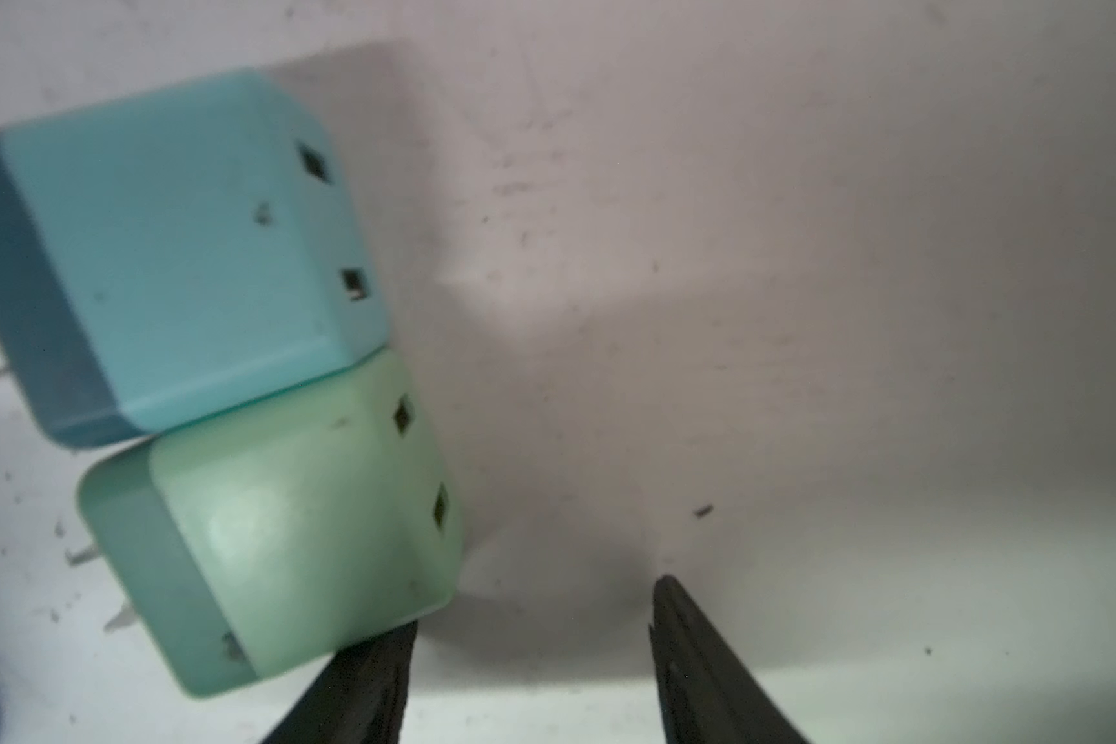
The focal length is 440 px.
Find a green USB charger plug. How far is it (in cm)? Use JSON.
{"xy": [276, 524], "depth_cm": 6.4}
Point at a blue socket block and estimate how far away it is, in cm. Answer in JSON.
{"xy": [152, 234], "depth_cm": 5.8}
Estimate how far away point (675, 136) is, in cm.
8.0
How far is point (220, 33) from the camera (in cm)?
7.3
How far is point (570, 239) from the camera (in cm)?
8.3
